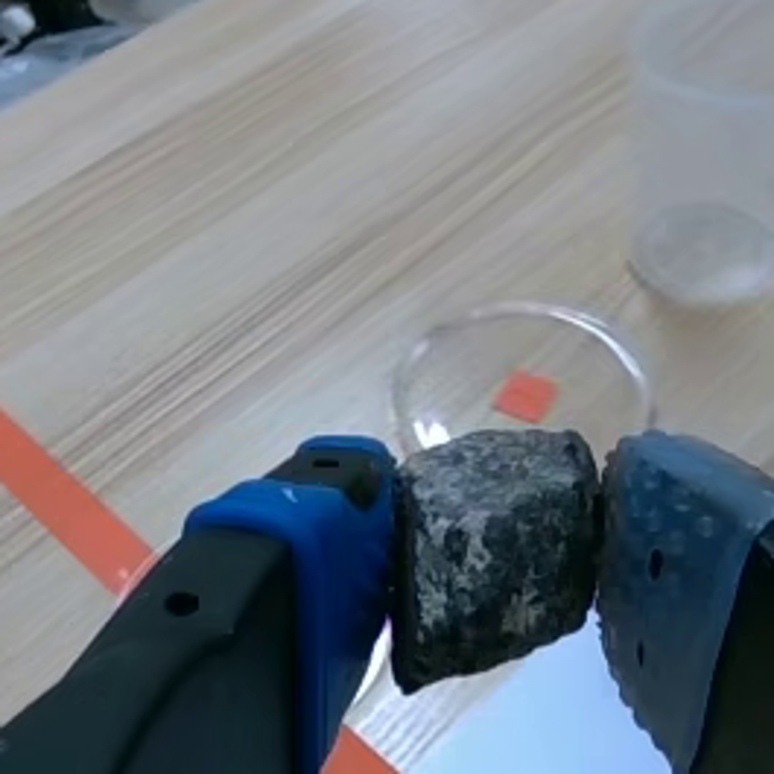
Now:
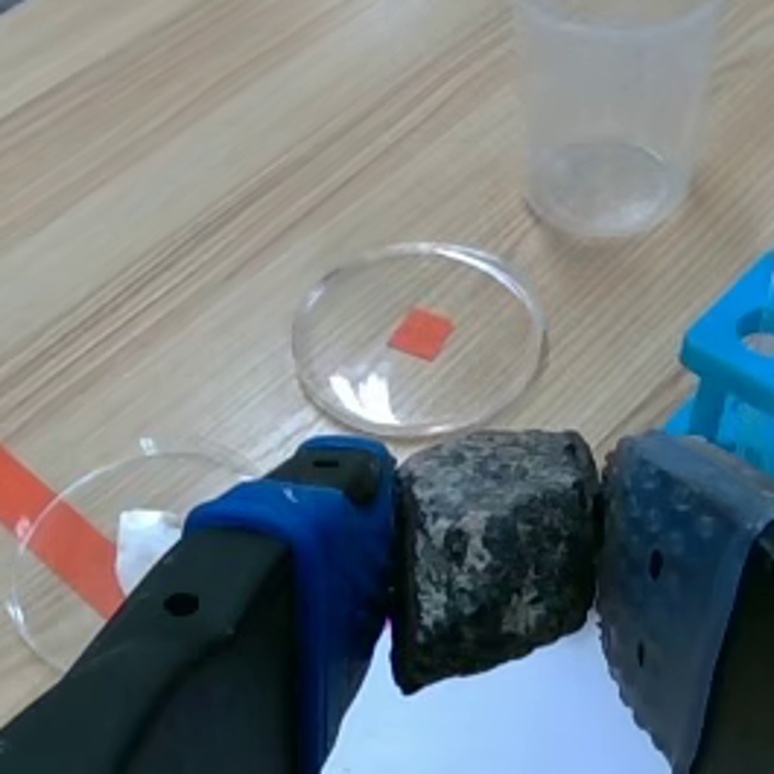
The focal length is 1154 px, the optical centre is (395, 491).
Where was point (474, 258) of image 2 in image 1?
[579, 319]
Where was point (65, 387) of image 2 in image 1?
[161, 437]
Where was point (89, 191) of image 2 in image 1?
[184, 238]
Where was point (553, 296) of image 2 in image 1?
[661, 361]
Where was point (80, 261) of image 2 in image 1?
[175, 309]
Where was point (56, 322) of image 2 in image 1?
[152, 371]
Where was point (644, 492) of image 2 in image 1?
on the gripper
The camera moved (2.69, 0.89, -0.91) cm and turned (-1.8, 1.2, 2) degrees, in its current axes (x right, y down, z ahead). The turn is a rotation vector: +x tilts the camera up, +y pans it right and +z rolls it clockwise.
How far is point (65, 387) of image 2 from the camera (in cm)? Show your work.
In image 1: (161, 437)
Lens distortion: small
Corrected for the turn = (161, 437) rotated by (1.8, -1.2, -2) degrees = (133, 409)
Disparity in x = 133 - 65 = 68 px
Pixels from centre = 133 - 395 = -262 px
Depth = (focal length · move right - pixels from centre · move ahead) / disparity = (1154 · 2.69 - (-262) · (-0.91)) / 68 = (3104.26 - 238.42) / 68 = 2865.84 / 68 = 42.1 cm
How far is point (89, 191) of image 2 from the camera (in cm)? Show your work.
In image 1: (184, 238)
Lens distortion: small
Corrected for the turn = (184, 238) rotated by (1.8, -1.2, -2) degrees = (148, 207)
Disparity in x = 148 - 89 = 59 px
Pixels from centre = 148 - 395 = -247 px
Depth = (focal length · move right - pixels from centre · move ahead) / disparity = (1154 · 2.69 - (-247) · (-0.91)) / 59 = (3104.26 - 224.77) / 59 = 2879.49 / 59 = 48.8 cm
